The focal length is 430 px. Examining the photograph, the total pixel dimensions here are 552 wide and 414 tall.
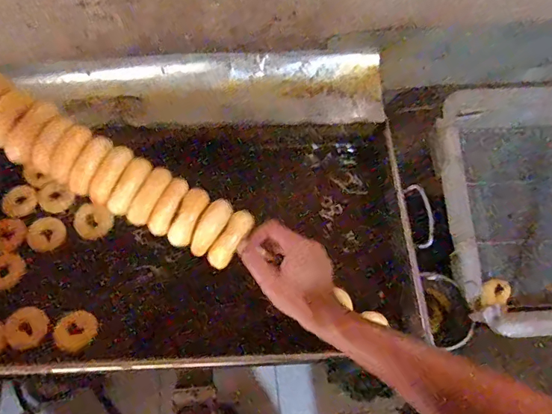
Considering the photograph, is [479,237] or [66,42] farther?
[479,237]

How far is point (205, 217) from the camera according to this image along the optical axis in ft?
1.717

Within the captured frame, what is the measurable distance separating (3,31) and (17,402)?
111.7cm

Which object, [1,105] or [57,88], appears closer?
[1,105]

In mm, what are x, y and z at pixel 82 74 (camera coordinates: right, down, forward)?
(-397, -272, 861)

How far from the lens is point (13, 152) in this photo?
0.470m

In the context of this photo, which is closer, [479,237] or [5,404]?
[479,237]

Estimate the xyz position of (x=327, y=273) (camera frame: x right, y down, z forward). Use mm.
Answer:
(62, 81, 523)

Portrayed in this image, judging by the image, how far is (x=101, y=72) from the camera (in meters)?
0.866

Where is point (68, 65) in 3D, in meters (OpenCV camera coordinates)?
(-0.416, -0.284, 0.840)

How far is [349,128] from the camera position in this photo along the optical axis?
92.3 cm

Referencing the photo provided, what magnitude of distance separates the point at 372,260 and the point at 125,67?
2.076ft

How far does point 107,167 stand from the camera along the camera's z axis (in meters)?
0.499

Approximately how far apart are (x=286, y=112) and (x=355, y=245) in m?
0.325

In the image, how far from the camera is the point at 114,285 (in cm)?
85.2

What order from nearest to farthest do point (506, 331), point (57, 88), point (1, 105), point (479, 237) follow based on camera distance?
point (1, 105) → point (506, 331) → point (57, 88) → point (479, 237)

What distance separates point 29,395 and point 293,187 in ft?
3.633

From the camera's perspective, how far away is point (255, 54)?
88.2 centimetres

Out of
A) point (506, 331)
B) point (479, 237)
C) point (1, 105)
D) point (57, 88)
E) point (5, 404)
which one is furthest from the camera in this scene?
point (5, 404)

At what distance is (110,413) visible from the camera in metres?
1.437

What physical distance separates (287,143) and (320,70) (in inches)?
6.59

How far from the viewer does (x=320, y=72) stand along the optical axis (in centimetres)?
91.5

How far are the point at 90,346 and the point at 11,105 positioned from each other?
1.665 ft
